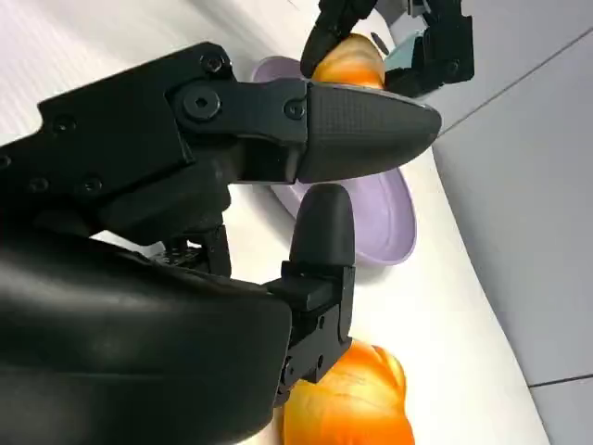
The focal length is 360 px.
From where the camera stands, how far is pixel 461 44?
0.874 feet

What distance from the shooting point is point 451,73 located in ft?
0.886
